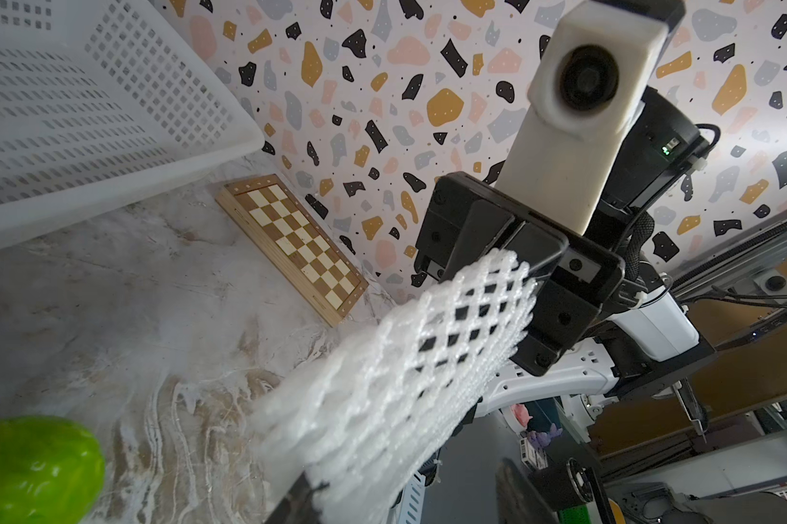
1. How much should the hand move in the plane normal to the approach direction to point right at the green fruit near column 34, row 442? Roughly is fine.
Left 21 cm; down 6 cm
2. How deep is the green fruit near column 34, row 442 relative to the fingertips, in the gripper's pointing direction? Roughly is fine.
6 cm
